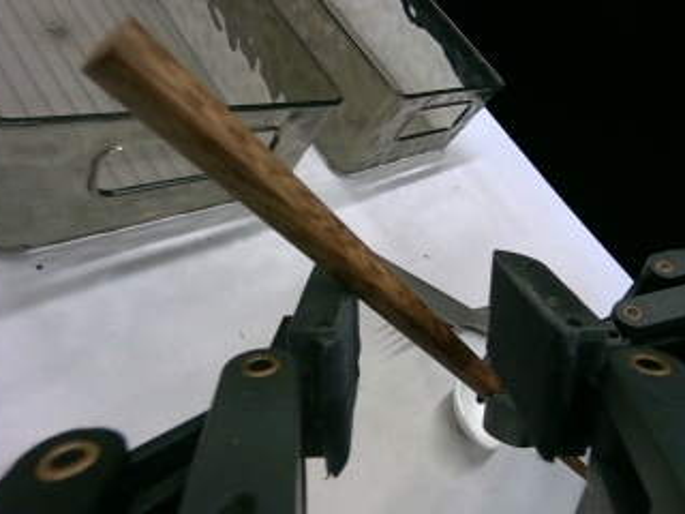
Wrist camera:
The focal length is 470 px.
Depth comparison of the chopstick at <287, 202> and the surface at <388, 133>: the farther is the surface at <388, 133>.
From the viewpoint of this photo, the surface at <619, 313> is 12.6 cm away.
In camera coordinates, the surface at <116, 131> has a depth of 16.8 cm.
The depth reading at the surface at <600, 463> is 6.5 cm.
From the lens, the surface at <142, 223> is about 23.3 cm away.
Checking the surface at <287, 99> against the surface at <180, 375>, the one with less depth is the surface at <180, 375>.
